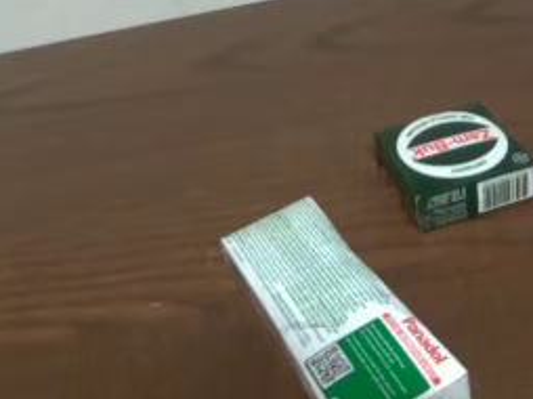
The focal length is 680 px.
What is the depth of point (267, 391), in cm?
27.9
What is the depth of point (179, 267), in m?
0.350
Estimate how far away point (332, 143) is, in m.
0.415
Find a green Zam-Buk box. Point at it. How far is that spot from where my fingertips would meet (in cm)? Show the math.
Where the fingertips would meet: pixel (247, 349), depth ≈ 9.5 cm
Green Zam-Buk box: pixel (462, 166), depth ≈ 33.4 cm
Forward = object depth − fingertip depth = 33.4 − 9.5 = 23.9 cm
Right of the fingertips ≈ 10.3 cm
Down from the fingertips ≈ -0.5 cm
Distance = √(forward² + right² + down²) = √(23.9² + 10.3² + (-0.5)²) = 26.0 cm
